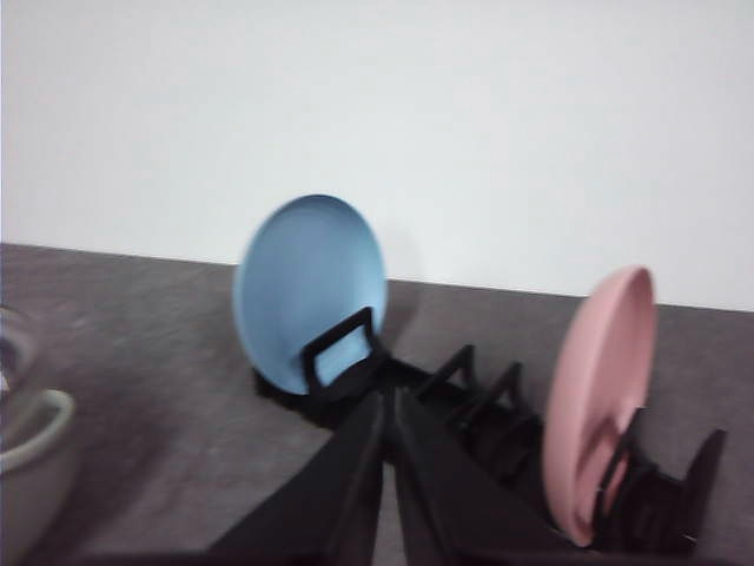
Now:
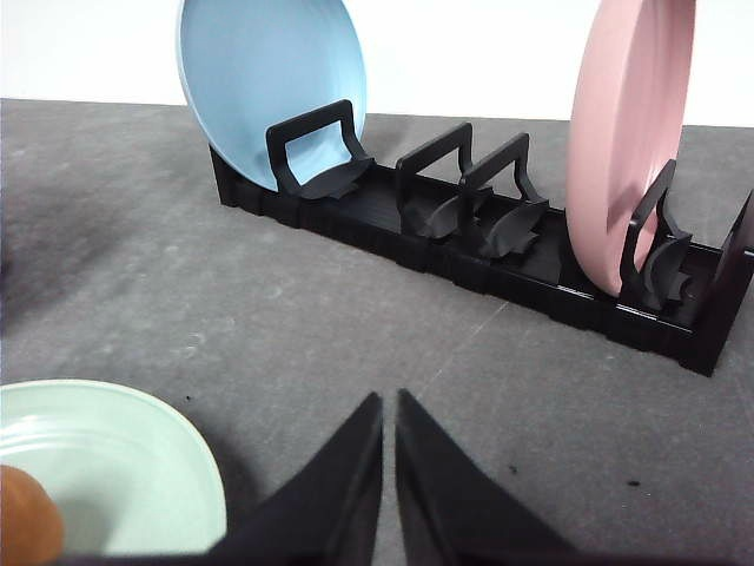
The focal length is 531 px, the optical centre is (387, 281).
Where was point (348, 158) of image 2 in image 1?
[367, 352]
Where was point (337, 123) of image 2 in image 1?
[359, 326]
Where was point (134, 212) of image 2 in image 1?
[182, 404]
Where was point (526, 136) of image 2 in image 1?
[517, 364]
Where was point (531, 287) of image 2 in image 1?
hidden
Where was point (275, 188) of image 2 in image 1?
[304, 392]
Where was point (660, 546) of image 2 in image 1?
out of view
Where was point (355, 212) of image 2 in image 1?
hidden
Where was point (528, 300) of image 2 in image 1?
hidden
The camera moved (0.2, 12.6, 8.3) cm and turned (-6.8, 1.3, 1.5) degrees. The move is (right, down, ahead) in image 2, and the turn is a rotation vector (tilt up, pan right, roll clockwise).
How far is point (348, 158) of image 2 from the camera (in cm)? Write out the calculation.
Match in image 1: (367, 352)
Lens distortion: small
Without the rotation = (367, 352) rotated by (6.8, -1.3, -1.5) degrees = (356, 289)
Shift in y = 289 - 158 = 131 px
Pixels from centre = 289 - 281 = 8 px
Depth = (focal length × move down - pixels from centre × move ahead) / shift = (531 × 12.6 - 8 × 8.3) / 131 = (6690.6 - 66.4) / 131 = 6624.2 / 131 = 50.6 cm
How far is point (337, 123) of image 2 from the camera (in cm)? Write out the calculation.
Match in image 1: (359, 326)
Lens distortion: small
Without the rotation = (359, 326) rotated by (6.8, -1.3, -1.5) degrees = (347, 264)
Shift in y = 264 - 123 = 141 px
Pixels from centre = 264 - 281 = -17 px
Depth = (focal length × move down - pixels from centre × move ahead) / shift = (531 × 12.6 - (-17) × 8.3) / 141 = (6690.6 - (-141.1)) / 141 = 6831.7 / 141 = 48.5 cm
